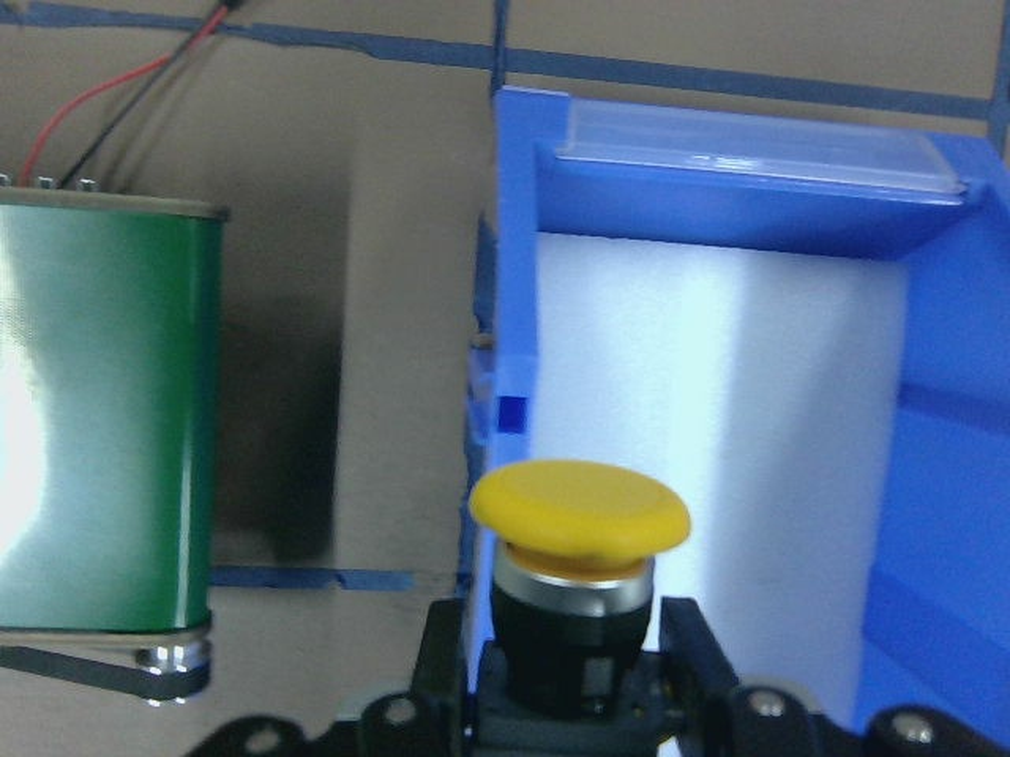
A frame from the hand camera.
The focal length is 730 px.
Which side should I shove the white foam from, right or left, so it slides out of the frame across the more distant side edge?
right

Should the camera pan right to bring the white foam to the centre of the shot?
yes

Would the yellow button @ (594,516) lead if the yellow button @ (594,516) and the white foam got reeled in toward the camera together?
yes

